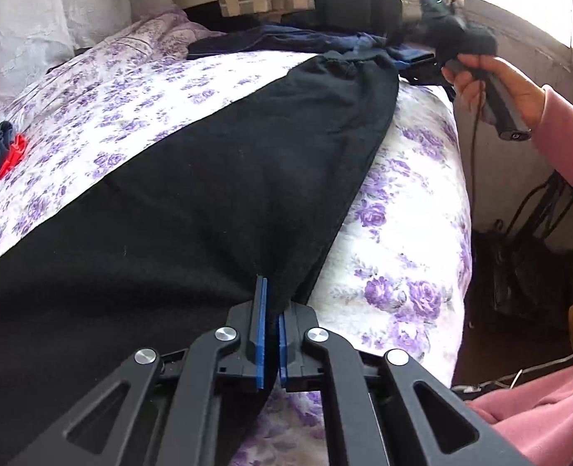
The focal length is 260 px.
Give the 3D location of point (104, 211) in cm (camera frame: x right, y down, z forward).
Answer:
(-13.5, -1.5, 15.5)

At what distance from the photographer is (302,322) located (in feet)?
0.298

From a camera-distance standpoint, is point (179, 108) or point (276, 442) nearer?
point (276, 442)

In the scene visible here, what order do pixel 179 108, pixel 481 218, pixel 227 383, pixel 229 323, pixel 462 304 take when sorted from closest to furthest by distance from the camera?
pixel 227 383 → pixel 229 323 → pixel 462 304 → pixel 179 108 → pixel 481 218

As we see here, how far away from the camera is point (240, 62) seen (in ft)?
1.319

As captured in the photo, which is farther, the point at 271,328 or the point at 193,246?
the point at 193,246

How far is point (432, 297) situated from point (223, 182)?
14.7 centimetres

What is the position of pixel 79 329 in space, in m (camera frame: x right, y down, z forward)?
(-0.121, 0.059, 0.107)

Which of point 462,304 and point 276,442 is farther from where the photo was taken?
point 462,304

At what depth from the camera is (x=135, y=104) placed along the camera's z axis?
327 mm

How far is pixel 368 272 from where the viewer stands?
5.01 inches

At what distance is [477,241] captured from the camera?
91.0 cm

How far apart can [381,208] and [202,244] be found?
111 mm

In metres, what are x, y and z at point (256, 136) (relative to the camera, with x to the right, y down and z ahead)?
(-0.024, -0.080, 0.201)

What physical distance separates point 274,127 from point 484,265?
1065 mm

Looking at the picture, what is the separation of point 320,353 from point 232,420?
5.0 cm

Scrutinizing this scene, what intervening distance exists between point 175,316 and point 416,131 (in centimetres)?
24.7

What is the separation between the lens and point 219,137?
20.3 cm

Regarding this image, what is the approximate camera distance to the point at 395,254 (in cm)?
13.4

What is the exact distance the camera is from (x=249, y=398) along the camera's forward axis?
0.284 feet

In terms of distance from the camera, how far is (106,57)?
46.5cm

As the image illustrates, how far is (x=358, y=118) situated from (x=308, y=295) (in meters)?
0.170

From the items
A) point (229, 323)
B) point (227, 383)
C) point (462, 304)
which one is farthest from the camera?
point (462, 304)
